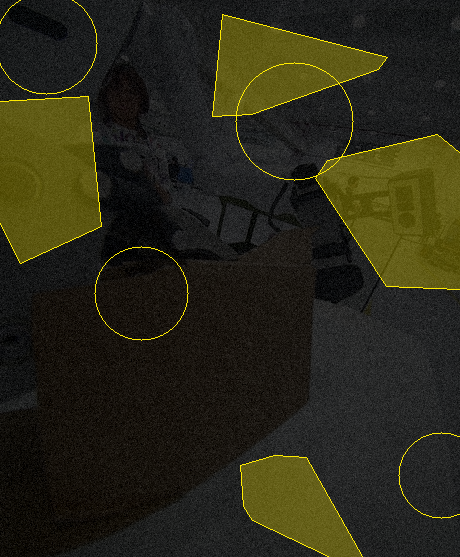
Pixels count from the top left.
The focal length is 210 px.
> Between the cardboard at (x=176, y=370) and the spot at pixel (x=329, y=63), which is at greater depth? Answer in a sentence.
The spot at pixel (x=329, y=63) sits farther back.
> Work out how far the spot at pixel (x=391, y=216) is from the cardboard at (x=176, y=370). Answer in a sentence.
I'd say 0.9 ft.
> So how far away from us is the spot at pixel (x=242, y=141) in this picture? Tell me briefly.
About 18.9 ft.
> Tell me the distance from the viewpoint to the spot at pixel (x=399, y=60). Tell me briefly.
Around 11.4 ft.
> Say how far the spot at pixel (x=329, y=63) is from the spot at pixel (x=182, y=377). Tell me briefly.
Looks like 20.8 ft.
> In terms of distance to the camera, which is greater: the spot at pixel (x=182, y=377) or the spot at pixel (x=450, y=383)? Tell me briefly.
Looks like the spot at pixel (x=450, y=383).
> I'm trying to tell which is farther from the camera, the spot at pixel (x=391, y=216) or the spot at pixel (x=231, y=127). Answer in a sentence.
That would be the spot at pixel (x=231, y=127).
